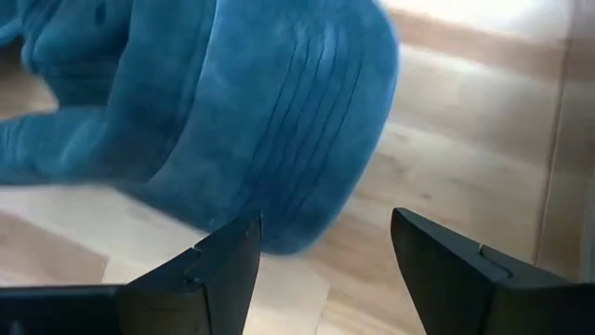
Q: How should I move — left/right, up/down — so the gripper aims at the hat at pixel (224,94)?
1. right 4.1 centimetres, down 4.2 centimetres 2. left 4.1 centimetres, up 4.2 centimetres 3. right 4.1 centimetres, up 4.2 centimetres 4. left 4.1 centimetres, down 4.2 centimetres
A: 2. left 4.1 centimetres, up 4.2 centimetres
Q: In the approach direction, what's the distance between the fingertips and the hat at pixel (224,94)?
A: 2.1 centimetres
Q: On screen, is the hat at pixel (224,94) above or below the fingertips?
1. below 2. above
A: 2. above
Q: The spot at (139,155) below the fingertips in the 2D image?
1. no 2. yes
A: 1. no
